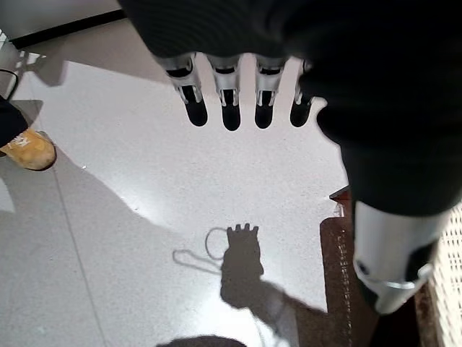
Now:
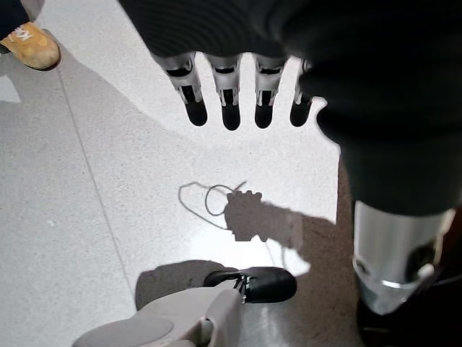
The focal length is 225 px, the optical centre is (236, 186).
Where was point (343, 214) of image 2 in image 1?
[332, 288]
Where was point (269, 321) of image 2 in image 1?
out of view
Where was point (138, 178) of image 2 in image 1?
[130, 271]
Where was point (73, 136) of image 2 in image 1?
[66, 234]
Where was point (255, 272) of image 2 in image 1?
out of view
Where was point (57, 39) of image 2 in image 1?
[53, 140]
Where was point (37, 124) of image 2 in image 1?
[31, 224]
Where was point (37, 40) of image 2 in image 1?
[34, 144]
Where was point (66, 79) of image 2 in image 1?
[60, 177]
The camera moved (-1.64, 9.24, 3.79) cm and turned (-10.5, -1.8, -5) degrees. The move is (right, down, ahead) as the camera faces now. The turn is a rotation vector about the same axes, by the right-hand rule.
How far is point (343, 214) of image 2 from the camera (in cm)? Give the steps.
Same point in image 1: (332, 288)
Lens distortion: small
Corrected for the turn = (332, 288) rotated by (10.5, 1.8, 5) degrees = (327, 250)
Parallax in y = 250 - 214 = 36 px
Pixels from centre = 250 - 186 = 64 px
Depth = (focal length * move down - pixels from centre * move ahead) / parallax = (225 * 9.24 - 64 * 3.79) / 36 = (2079 - 242.56) / 36 = 1836.44 / 36 = 51.0 cm
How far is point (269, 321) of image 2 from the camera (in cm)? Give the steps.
Same point in image 1: out of view, so can't triangulate
Depth by eye ≈ 45.6 cm
